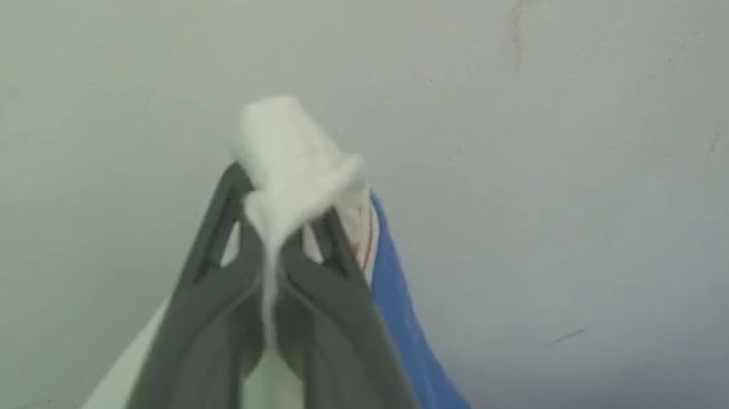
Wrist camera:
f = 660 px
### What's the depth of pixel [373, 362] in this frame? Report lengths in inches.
3 in.

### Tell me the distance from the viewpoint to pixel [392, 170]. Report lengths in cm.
22 cm.

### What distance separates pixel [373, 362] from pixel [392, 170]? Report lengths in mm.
156 mm.

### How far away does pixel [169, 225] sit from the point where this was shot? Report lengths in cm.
22 cm.

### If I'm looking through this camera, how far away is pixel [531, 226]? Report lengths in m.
0.25 m.

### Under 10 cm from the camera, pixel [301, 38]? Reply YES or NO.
NO.

